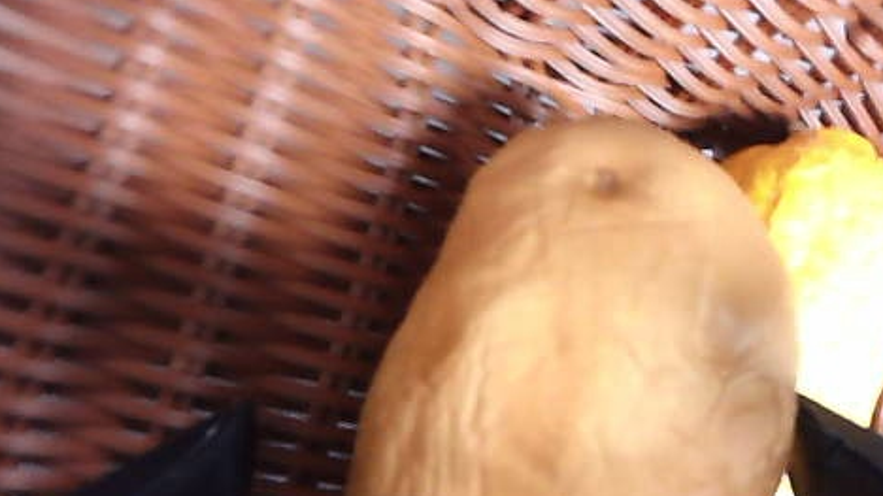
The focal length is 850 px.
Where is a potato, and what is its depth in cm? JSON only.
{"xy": [576, 434], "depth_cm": 10.0}
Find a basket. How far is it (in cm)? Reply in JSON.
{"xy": [219, 57], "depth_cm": 14.7}
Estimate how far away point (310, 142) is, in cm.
15.7
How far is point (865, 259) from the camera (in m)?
0.168
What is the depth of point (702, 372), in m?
0.105
